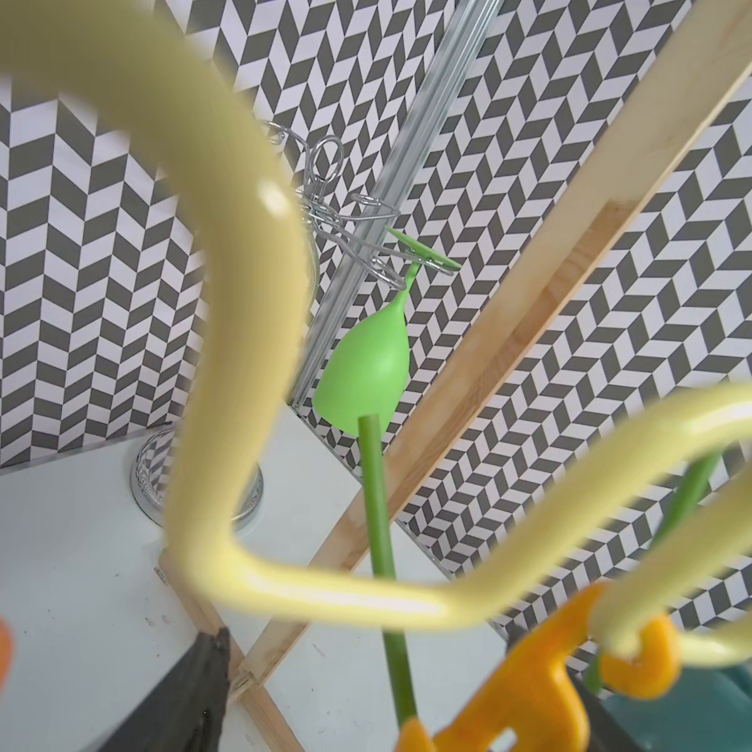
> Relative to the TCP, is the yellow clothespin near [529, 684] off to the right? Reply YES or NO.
YES
